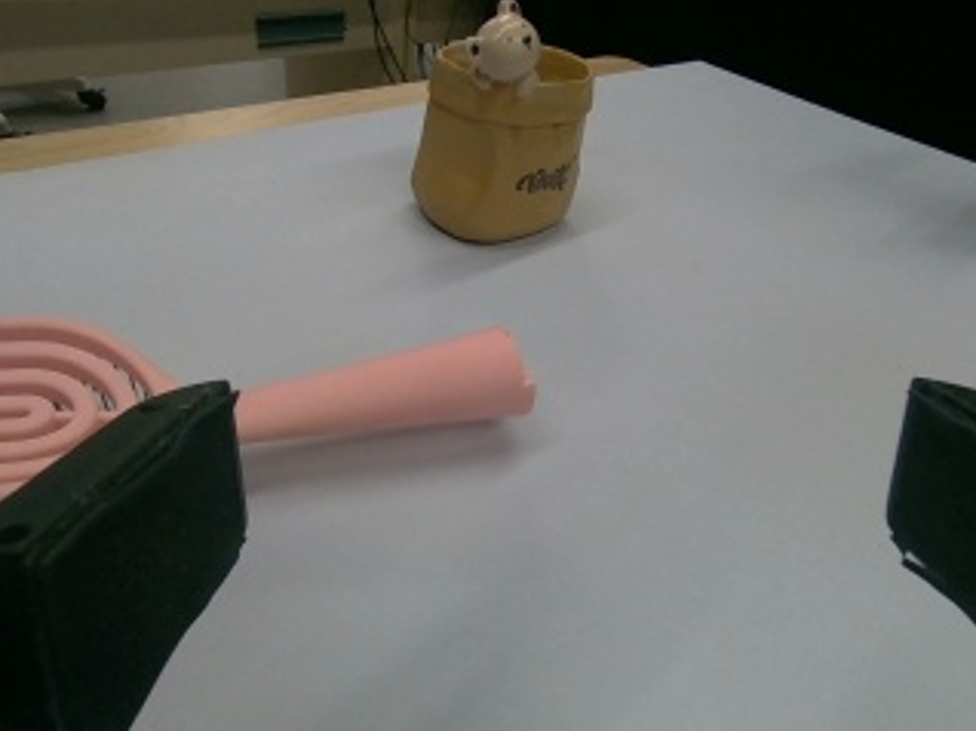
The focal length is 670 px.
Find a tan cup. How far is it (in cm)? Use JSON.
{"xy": [495, 167], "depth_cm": 30.4}
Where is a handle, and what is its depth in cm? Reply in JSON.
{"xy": [452, 382], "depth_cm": 20.4}
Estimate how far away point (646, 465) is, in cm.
22.7
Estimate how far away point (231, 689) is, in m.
0.15
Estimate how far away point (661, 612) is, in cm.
18.3
